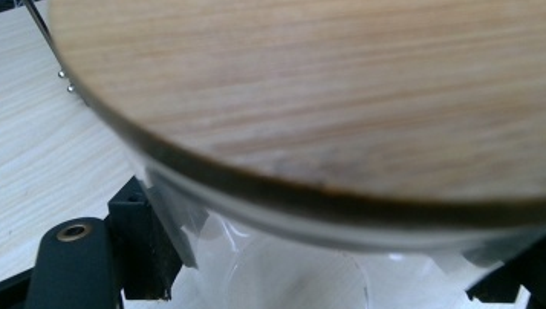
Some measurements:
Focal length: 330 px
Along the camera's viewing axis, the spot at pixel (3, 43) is 338 millimetres out.
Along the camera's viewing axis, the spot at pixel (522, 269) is 72 millimetres out.
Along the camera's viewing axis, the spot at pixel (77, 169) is 227 millimetres out.
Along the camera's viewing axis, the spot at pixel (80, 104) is 270 millimetres out.
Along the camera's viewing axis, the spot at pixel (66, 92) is 282 millimetres out.
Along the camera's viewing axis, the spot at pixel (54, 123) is 257 millimetres out.
